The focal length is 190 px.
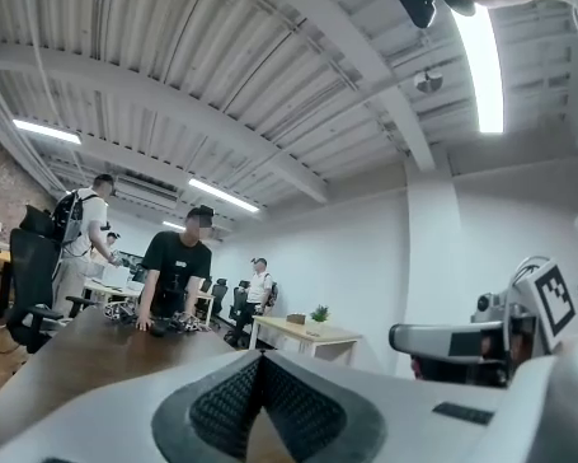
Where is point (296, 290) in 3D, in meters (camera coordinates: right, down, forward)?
(0.138, 0.957, 3.037)

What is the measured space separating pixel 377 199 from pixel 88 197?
3.258m

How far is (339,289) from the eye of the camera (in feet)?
8.304

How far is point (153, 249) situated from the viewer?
0.981 metres

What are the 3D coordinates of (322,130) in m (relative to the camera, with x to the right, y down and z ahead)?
(0.413, -1.206, 2.213)

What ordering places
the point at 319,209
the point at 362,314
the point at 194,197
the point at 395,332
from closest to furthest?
the point at 395,332
the point at 362,314
the point at 319,209
the point at 194,197

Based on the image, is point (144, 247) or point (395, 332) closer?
point (395, 332)

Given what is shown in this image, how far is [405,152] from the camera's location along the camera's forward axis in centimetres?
221.2

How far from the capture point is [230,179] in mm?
3305

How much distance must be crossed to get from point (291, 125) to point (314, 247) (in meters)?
1.787

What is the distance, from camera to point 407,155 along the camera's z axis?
7.282 ft

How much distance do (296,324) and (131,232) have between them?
4870mm

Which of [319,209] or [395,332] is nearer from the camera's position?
[395,332]

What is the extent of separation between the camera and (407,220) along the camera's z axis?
216.9 cm

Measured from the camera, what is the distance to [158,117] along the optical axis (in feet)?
6.606

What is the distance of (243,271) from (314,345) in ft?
10.042

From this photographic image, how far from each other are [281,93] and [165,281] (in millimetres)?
2026

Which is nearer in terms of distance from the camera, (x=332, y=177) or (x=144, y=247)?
(x=332, y=177)

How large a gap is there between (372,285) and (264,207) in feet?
9.438

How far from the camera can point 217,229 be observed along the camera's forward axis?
5096 mm

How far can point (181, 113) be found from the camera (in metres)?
1.680

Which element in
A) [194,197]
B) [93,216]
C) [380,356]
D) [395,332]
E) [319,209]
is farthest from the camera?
[194,197]

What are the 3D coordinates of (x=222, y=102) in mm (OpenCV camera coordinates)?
(-691, -1480, 1901)
